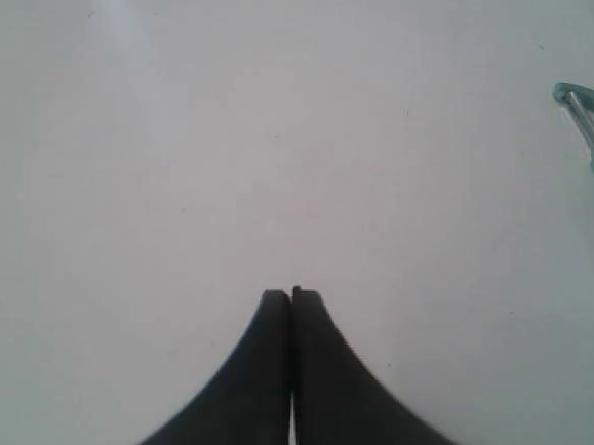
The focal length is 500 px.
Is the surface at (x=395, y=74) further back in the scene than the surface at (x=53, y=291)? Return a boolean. True
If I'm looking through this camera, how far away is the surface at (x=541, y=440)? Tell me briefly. Close to 206 millimetres.
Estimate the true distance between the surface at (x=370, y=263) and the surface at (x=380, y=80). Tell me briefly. Roughly 154 millimetres.
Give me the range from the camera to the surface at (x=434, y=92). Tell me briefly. It's roughly 341 millimetres from the lens.
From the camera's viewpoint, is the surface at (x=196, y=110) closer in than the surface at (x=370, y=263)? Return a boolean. False
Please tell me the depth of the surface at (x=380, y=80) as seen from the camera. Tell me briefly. 353 millimetres from the camera.
